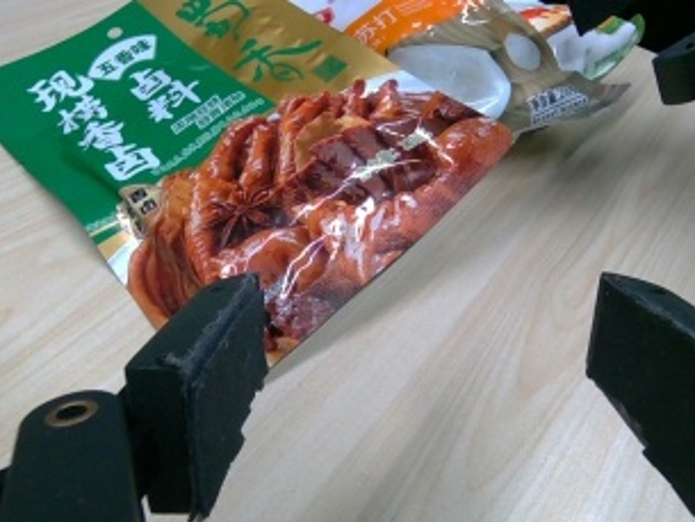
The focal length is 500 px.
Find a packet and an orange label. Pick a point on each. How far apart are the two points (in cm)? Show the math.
Packet: pixel (238, 147), depth ≈ 21.9 cm
Orange label: pixel (399, 26), depth ≈ 28.2 cm
Difference in the image plane ≈ 11.3 cm
Depth difference = 28.2 − 21.9 = 6.3 cm
Distance = √(difference in the image plane² + depth difference²) = √(11.3² + 6.3²) = 12.9 cm
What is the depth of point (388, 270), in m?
0.217
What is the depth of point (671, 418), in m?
0.078
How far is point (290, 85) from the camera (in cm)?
23.9
